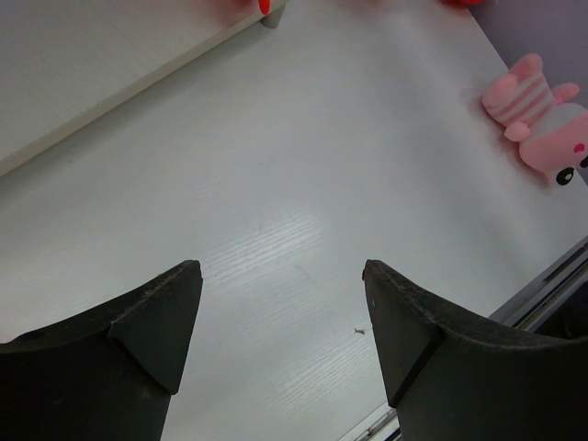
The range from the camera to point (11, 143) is 25.4 centimeters.
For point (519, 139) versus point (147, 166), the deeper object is point (519, 139).
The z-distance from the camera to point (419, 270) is 42.5 centimeters.
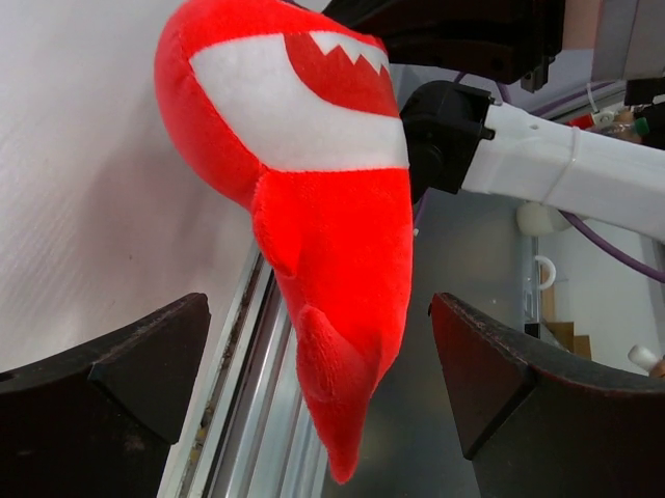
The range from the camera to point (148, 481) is 10.2 centimeters.
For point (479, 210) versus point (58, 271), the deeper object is point (479, 210).
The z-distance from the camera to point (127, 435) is 9.3 centimeters.
